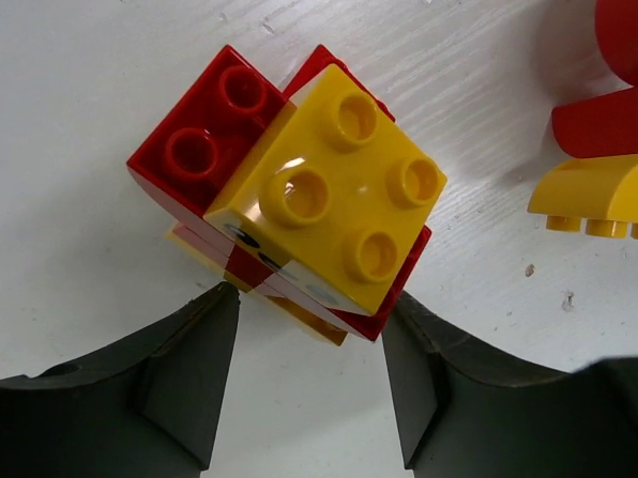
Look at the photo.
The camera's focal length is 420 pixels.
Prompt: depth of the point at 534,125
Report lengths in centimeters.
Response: around 14.9 centimeters

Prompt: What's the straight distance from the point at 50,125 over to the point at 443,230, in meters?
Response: around 0.137 meters

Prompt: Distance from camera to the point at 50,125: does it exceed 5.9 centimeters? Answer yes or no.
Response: yes

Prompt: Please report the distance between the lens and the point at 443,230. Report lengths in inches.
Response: around 6.3 inches

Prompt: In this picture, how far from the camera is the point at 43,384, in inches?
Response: around 2.3 inches

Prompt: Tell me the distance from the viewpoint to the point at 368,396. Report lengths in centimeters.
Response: around 18.4 centimeters

